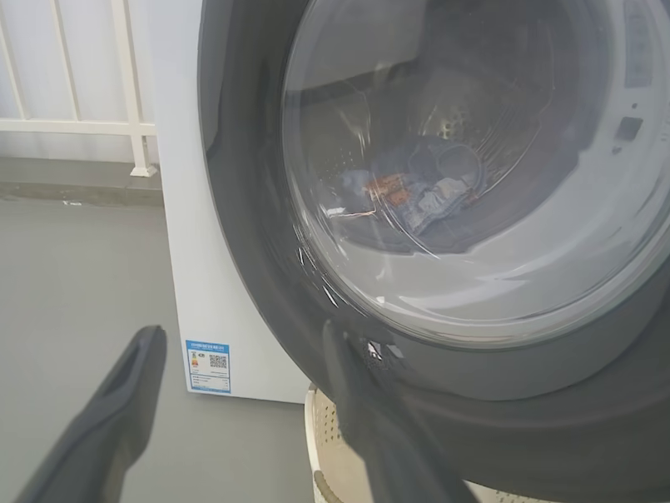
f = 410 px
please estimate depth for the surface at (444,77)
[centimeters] ~48.2 cm
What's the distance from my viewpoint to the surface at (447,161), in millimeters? ~551 mm
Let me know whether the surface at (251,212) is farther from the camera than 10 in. Yes
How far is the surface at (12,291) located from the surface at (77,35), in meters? ~0.786 m
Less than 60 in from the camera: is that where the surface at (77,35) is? Yes
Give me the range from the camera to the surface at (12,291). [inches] ~33.7 in
